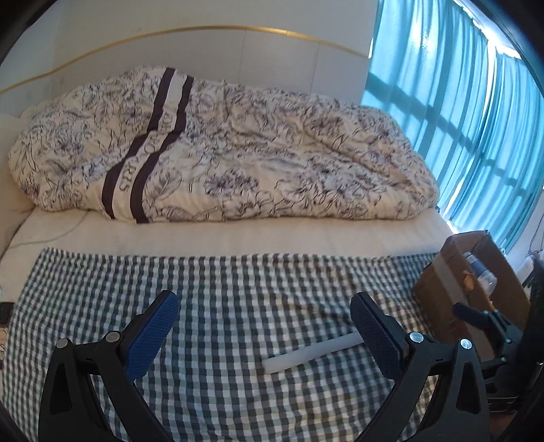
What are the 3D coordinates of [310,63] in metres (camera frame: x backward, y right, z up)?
(-0.816, 0.247, 0.900)

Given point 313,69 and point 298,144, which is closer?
point 298,144

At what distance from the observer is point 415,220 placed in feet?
1.720

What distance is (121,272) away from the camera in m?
0.307

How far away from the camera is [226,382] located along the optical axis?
0.211 meters

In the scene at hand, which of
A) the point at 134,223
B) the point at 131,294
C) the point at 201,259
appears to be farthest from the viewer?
the point at 134,223

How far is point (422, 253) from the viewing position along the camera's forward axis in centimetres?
42.3

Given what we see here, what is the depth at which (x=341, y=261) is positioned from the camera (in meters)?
0.374

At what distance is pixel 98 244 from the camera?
0.350m

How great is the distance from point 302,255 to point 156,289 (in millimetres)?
261

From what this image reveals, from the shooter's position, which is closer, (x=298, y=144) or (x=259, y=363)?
(x=259, y=363)

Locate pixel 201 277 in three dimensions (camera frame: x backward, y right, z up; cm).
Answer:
(-32.9, -10.2, -7.3)

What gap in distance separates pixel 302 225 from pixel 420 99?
1.498m

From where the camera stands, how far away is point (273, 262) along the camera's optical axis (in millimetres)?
369

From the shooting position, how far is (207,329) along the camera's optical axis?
0.267 m

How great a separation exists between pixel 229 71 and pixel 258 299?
3.484ft

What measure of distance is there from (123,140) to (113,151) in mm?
68

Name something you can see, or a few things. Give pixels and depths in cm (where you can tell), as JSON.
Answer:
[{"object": "green-and-white checked cloth", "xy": [221, 282], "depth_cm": 32.7}, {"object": "blue label", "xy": [481, 272]}, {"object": "white tube", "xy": [308, 354], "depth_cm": 25.0}, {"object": "rumpled floral duvet", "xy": [238, 153], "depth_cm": 53.9}, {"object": "brown cardboard box", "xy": [439, 289], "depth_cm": 26.7}]
